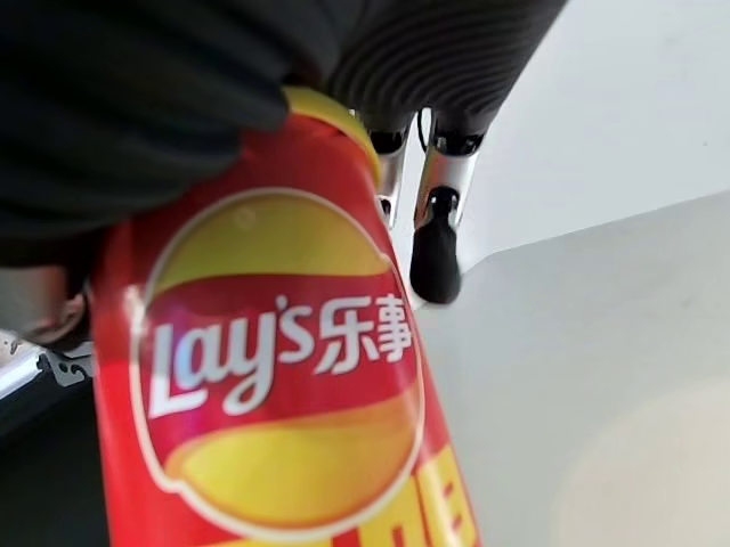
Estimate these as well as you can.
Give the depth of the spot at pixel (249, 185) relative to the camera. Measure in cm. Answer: 6.4 cm.
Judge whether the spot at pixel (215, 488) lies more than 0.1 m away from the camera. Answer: No.
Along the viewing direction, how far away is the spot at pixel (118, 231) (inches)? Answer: 2.5 in.
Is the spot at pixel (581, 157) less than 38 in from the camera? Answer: Yes.
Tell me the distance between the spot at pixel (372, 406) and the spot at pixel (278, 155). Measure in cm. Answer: 4.8 cm.
